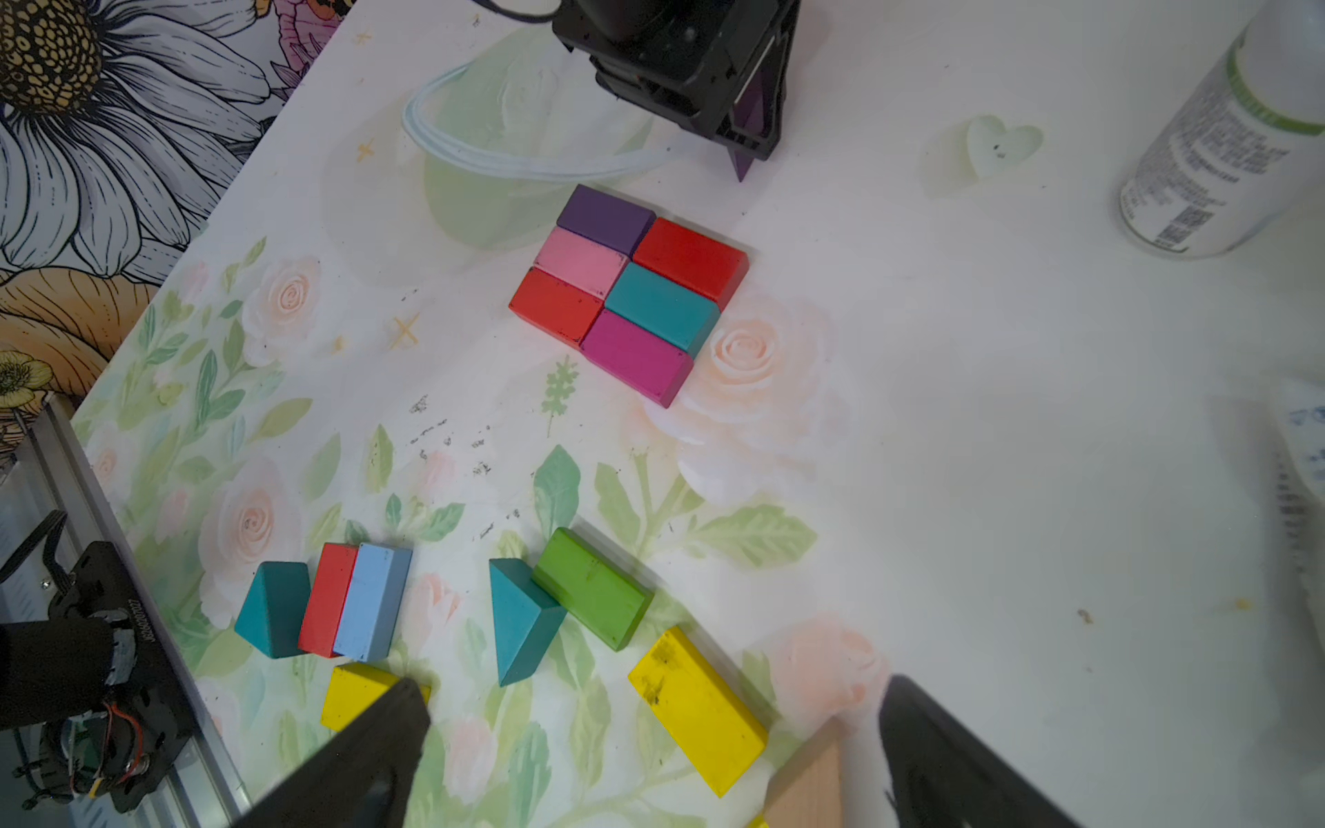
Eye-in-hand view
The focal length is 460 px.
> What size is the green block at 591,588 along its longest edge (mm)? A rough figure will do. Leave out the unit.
61
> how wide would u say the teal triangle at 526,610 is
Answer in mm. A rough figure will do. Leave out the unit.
34
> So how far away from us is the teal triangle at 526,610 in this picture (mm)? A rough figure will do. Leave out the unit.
224
